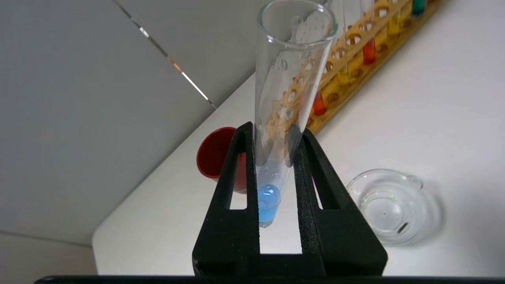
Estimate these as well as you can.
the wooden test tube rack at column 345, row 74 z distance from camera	16 in
